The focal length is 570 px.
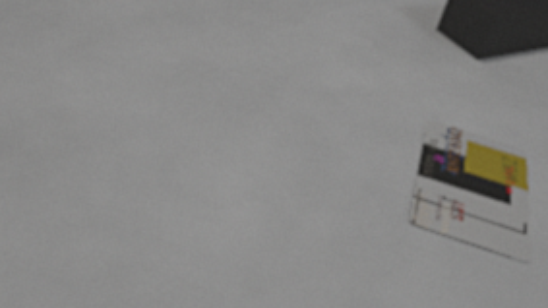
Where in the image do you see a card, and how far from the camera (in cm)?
[473,190], 27.5 cm

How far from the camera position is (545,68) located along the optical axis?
0.390 m

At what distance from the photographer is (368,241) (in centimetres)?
24.0

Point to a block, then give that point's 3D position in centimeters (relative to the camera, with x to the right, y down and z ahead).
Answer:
(508,18), at (15.0, -8.6, 37.0)

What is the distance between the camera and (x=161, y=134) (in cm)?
27.1

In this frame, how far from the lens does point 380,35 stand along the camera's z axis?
0.389 meters

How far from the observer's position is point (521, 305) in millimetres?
226

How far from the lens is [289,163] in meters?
0.270
